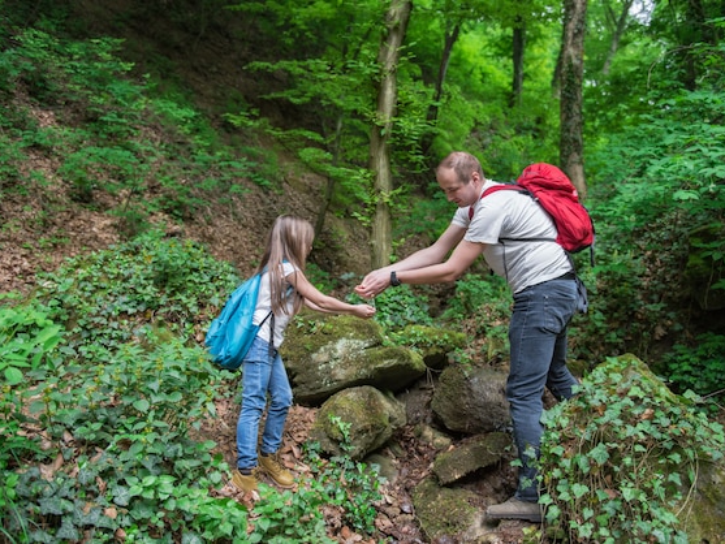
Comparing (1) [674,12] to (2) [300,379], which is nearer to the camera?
(2) [300,379]

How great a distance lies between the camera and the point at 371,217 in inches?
289

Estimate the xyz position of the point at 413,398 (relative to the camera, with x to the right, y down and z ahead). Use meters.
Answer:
(0.53, 1.34, 5.32)

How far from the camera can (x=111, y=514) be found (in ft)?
8.49

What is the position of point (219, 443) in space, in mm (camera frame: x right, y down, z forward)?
(-1170, 1398, 4064)

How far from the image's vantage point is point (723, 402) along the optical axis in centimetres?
454

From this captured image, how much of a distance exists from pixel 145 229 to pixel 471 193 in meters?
5.90

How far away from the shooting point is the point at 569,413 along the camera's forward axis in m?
3.42

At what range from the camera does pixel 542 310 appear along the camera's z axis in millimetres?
3366

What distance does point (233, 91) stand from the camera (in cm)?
1249

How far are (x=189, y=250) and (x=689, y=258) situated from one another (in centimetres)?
547

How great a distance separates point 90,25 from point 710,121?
11.9 meters

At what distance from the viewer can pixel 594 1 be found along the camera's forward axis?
1866cm

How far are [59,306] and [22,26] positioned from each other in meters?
7.42

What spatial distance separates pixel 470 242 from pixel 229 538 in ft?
7.61

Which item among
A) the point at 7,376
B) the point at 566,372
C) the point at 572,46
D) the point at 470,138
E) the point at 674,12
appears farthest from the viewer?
the point at 470,138

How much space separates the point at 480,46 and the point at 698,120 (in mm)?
17548

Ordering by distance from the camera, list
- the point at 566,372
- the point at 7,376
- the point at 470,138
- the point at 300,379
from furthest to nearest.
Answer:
the point at 470,138 > the point at 300,379 > the point at 566,372 > the point at 7,376

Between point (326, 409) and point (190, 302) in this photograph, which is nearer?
point (326, 409)

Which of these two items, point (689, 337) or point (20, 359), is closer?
point (20, 359)

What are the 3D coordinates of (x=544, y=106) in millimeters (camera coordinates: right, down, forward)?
(4415, -4026, 12311)

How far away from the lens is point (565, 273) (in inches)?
136

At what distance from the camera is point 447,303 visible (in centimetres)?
877
